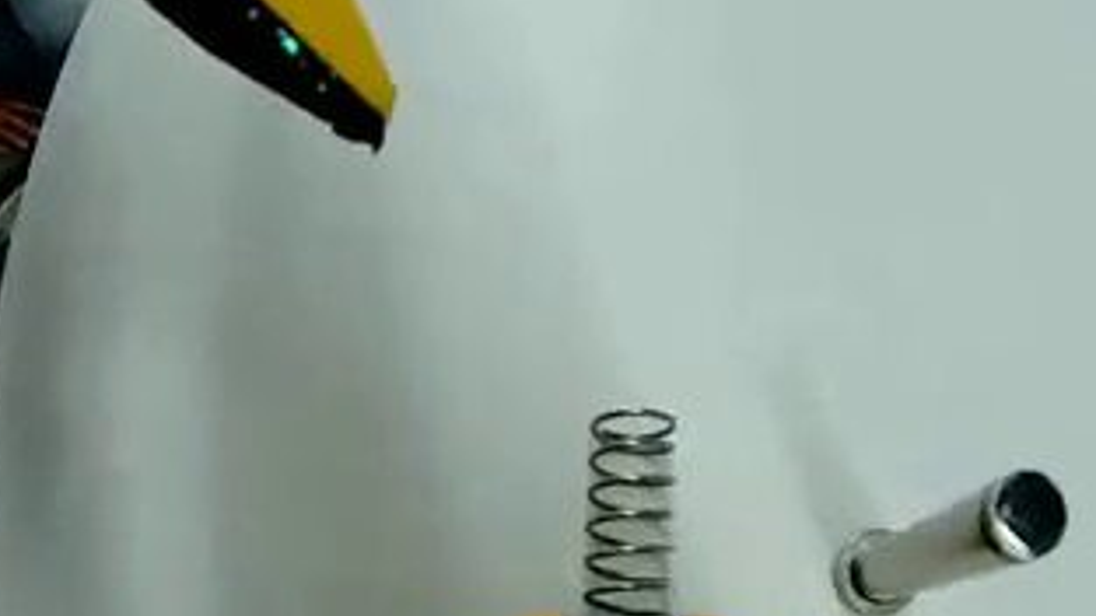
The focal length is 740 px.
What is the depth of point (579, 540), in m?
0.13
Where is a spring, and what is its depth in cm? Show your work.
Pixel: (628, 495)
Opposite edges: (587, 553), (671, 555)
Apparent span = √((671 − 587)² + (555 − 553)²) = 84 px
Real span ≈ 1.5 cm
Depth = focal length × real span / apparent span = 740 × 1.5 / 84 = 13.2 cm
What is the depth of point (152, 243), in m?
0.16
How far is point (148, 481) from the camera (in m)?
0.13
